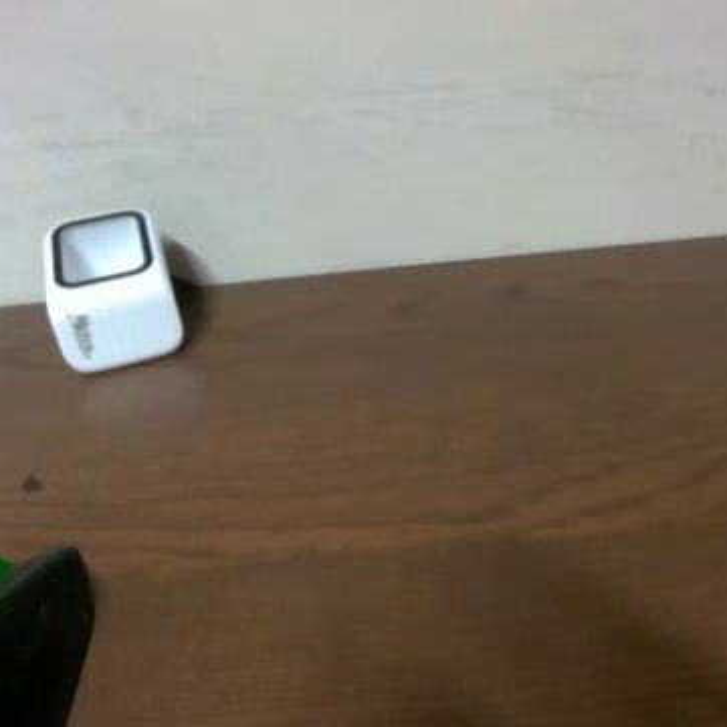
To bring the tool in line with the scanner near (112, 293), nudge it left.
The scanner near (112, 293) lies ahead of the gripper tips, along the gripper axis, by 37.1cm.
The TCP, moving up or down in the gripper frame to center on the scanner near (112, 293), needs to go 7.9cm down.
